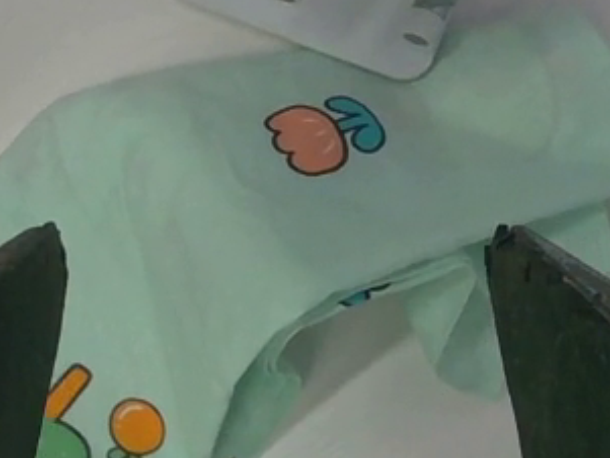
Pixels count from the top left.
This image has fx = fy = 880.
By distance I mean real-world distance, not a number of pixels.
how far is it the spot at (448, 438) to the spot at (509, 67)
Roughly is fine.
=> Around 13 cm.
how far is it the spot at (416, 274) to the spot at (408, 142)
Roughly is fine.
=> Around 5 cm.
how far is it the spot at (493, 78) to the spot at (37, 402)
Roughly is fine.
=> Around 21 cm.
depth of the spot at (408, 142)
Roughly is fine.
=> Around 29 cm.
